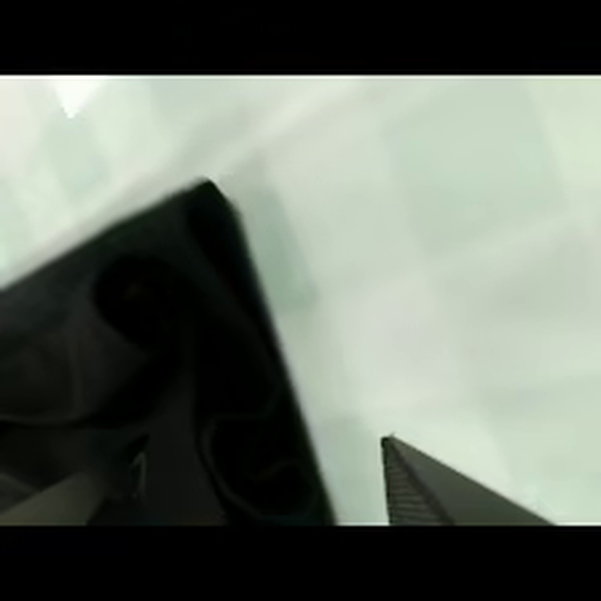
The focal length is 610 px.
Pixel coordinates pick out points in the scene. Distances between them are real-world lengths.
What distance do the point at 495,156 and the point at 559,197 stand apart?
19 mm

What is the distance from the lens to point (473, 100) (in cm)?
15.8

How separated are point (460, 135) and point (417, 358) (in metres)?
0.069

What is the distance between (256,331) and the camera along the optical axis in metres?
0.230

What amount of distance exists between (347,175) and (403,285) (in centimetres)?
3.8

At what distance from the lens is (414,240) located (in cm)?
18.2

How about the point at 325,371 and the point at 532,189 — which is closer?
the point at 532,189

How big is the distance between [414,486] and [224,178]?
4.93 inches

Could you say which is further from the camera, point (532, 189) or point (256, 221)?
point (256, 221)

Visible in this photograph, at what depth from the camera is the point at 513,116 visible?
0.152 meters

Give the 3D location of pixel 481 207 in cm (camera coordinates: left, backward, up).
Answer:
(-5.9, -16.5, 3.4)

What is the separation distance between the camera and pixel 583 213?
150 millimetres

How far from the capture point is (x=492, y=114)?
0.155 metres

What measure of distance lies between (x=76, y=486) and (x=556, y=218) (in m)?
0.137

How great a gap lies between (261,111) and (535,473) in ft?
0.464

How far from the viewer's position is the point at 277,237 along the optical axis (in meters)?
0.216

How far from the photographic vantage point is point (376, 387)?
8.28 inches

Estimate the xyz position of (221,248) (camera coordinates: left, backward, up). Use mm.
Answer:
(14, -225, 31)

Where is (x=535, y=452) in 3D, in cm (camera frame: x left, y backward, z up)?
(-8.0, -17.9, -3.4)

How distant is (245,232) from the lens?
22.5 cm

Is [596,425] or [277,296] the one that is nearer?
[596,425]
